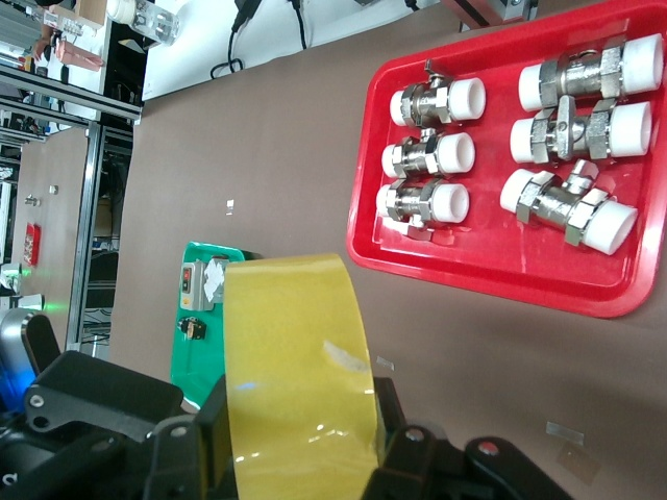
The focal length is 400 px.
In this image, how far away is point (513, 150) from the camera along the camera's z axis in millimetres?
372

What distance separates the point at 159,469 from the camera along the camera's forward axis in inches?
3.90

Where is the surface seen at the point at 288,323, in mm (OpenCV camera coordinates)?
(-16, 24, 137)

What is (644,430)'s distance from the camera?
0.323 metres

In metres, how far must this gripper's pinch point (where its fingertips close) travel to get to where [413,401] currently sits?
0.354

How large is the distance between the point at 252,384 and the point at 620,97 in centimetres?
36.2

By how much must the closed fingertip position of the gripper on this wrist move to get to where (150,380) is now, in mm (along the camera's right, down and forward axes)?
(-75, 0, 21)

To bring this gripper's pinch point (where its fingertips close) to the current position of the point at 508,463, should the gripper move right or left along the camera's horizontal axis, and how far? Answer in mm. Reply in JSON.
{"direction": "right", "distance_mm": 54}

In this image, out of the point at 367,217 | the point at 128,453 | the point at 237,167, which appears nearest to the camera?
the point at 128,453

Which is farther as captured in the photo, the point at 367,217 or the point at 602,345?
the point at 367,217

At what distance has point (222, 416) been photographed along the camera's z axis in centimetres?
13.3

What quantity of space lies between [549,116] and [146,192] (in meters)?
1.133

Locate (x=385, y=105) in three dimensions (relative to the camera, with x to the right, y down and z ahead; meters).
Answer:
(0.063, -0.189, 0.522)

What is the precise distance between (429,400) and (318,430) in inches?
14.65

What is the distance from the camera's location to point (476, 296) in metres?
0.433

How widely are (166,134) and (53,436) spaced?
108.7 cm

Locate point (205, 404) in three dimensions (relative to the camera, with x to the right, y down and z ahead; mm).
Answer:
(-43, 51, 134)

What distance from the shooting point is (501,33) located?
1.326ft

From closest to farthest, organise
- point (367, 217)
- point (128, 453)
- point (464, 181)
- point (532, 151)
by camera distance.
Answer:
point (128, 453)
point (532, 151)
point (464, 181)
point (367, 217)

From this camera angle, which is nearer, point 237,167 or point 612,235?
point 612,235

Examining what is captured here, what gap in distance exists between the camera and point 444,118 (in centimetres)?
43.3

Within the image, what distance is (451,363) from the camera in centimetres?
44.8

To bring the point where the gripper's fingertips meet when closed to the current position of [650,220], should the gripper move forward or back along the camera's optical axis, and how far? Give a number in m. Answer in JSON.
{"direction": "forward", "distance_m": 0.142}

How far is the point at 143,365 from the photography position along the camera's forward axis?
110.9 centimetres

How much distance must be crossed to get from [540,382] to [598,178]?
195 mm

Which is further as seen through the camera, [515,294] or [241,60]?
[241,60]

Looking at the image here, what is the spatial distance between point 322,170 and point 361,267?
0.189m
